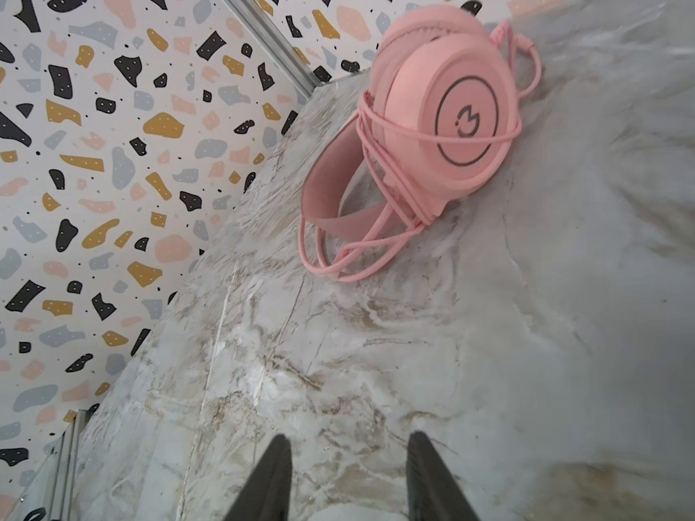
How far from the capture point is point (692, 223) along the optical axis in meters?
0.162

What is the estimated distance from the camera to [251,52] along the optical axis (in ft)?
2.152

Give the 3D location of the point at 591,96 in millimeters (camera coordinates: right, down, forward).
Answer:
(169, -107, 237)

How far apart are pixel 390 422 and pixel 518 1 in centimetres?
40.9

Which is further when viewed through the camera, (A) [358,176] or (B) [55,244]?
(B) [55,244]

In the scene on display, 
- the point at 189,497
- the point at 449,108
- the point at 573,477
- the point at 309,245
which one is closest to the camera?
the point at 573,477

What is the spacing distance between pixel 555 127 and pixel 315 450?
10.66 inches

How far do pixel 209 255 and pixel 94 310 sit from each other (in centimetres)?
22.8

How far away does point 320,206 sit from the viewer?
0.351m

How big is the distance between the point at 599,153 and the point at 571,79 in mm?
80

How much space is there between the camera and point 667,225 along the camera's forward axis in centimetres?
16.9

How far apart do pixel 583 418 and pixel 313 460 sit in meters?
0.166

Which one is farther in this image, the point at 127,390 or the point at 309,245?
the point at 127,390

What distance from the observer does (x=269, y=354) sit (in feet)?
1.088

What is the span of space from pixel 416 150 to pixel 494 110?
0.064m

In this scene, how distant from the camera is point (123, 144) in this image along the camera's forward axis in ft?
1.916

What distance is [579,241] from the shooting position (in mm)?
193

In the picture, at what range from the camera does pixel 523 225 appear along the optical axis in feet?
0.724

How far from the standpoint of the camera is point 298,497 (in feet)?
0.757

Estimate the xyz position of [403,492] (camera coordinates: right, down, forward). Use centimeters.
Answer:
(3.0, 11.7, 18.8)

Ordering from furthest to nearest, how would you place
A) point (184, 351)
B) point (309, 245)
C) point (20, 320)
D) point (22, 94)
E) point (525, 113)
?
1. point (20, 320)
2. point (22, 94)
3. point (184, 351)
4. point (309, 245)
5. point (525, 113)

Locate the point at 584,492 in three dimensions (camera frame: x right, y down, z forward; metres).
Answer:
(0.097, 0.088, 0.142)
